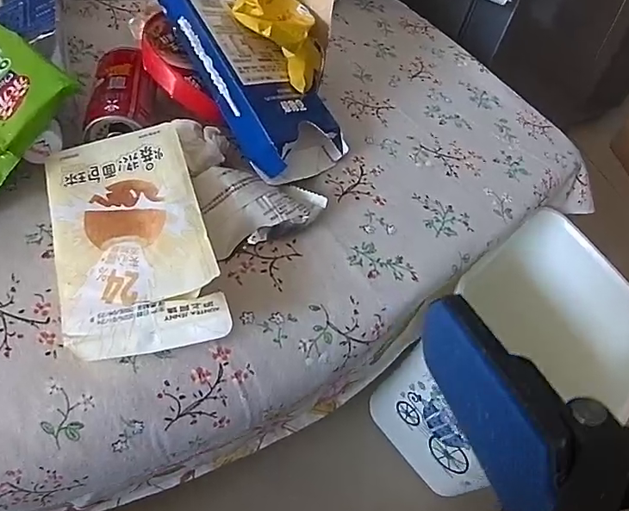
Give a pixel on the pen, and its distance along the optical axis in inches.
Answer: no pen in this image
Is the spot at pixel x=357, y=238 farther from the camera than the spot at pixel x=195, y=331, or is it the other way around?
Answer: spot at pixel x=357, y=238
